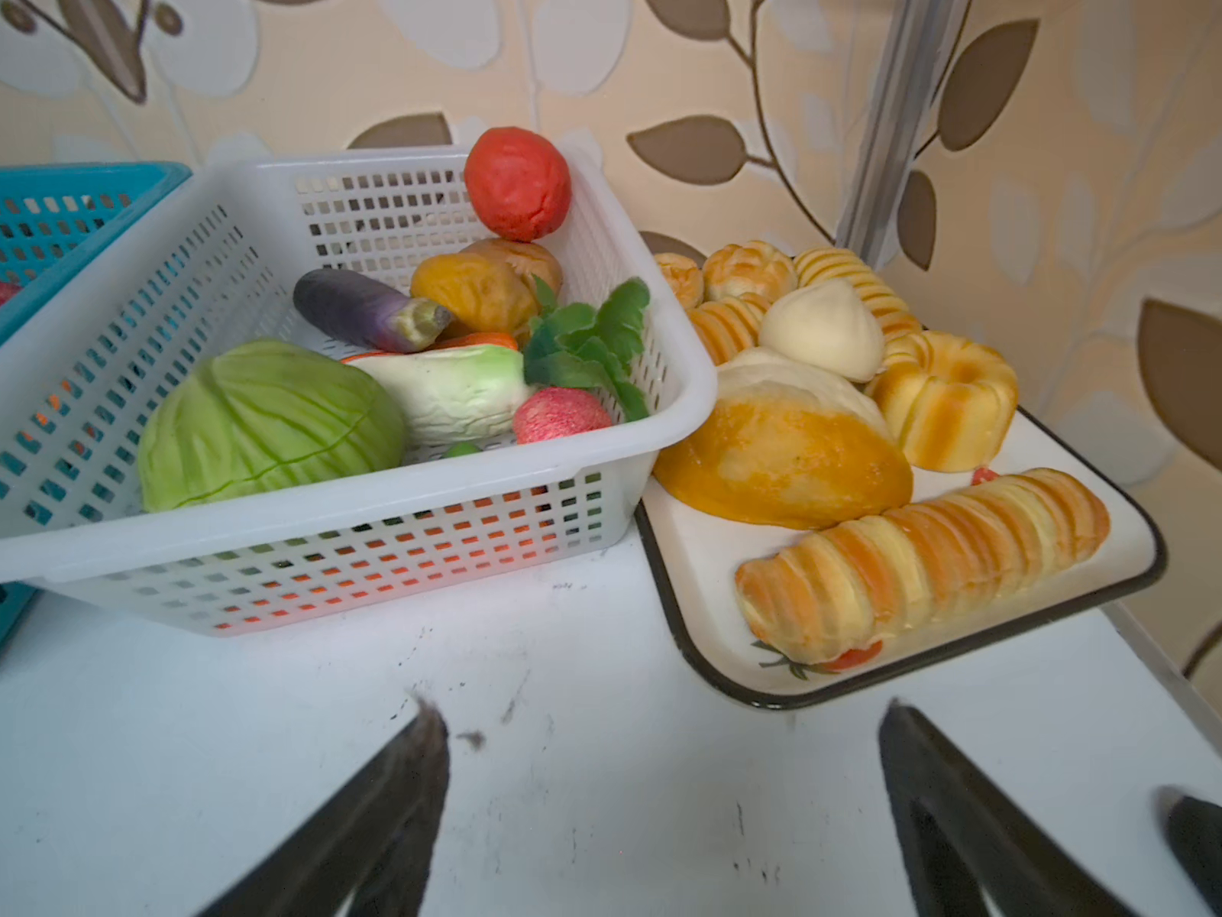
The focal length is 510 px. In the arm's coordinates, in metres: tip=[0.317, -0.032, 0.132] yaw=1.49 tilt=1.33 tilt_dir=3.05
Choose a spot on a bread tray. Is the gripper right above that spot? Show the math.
Bread tray: pixel (708, 571)
Spot straight below the gripper: (647, 895)
Gap right in the image ≈ 0.029 m
Gap up in the image ≈ 0.117 m
Image right, in the arm's axes = (cos(yaw), sin(yaw)) = (cos(1.49), sin(1.49)) = (0.081, 0.997)
Image up, in the arm's axes = (-sin(yaw), cos(yaw)) = (-0.997, 0.081)
Move = gap right × image right + gap up × image up = 0.029 × (0.081, 0.997) + 0.117 × (-0.997, 0.081) = (-0.114, 0.038) m
Goal = tip + move = (0.317, -0.032) + (-0.114, 0.038) = (0.203, 0.006) m
Distance to move = √((-0.114)² + 0.038²) = 0.120 m
Lined up (within 0.02 m)? 0.120 ≥ 0.02, so no
